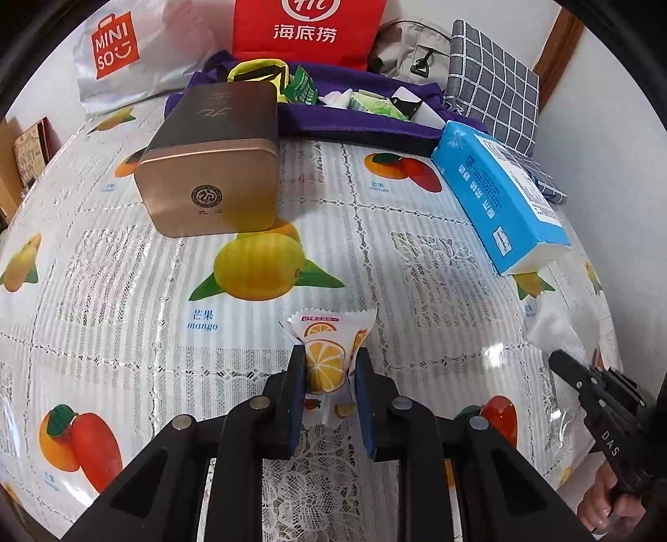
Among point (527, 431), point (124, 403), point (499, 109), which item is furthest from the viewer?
point (499, 109)

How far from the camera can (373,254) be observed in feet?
0.55

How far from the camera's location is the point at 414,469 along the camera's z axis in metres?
0.05

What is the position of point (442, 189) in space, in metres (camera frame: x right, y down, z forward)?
(0.115, -0.102, 0.227)

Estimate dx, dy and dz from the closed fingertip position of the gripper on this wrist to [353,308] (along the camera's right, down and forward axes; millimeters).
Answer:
(14, -24, 14)

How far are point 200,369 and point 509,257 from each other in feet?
0.75

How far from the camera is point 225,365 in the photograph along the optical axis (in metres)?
0.12

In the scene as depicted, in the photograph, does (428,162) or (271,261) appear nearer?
(271,261)

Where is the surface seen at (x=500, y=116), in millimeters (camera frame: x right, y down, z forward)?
(320, -324, 315)

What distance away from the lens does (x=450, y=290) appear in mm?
165

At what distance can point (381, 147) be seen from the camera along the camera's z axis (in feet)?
0.78

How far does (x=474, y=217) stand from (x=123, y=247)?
0.945 feet

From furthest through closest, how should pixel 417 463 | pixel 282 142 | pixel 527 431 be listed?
pixel 282 142
pixel 527 431
pixel 417 463

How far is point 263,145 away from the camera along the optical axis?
0.11 m

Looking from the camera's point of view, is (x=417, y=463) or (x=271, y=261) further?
(x=271, y=261)

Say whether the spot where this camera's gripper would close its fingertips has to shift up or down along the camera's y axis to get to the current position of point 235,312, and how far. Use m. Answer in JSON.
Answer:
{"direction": "up", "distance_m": 0.023}

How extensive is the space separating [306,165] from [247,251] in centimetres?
10.0

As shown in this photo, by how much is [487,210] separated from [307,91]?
0.805ft

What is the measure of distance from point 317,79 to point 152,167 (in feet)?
1.12

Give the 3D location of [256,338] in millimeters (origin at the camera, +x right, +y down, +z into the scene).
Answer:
(-37, 25, 125)

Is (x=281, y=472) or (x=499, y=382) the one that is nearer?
(x=281, y=472)

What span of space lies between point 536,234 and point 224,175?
8.26 inches

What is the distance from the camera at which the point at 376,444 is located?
0.06m

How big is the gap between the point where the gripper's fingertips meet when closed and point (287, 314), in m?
0.03

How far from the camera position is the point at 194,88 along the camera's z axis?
0.14m

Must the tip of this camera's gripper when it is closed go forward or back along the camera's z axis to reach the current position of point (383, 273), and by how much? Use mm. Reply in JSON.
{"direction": "forward", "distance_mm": 30}

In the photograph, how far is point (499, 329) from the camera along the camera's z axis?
159 mm
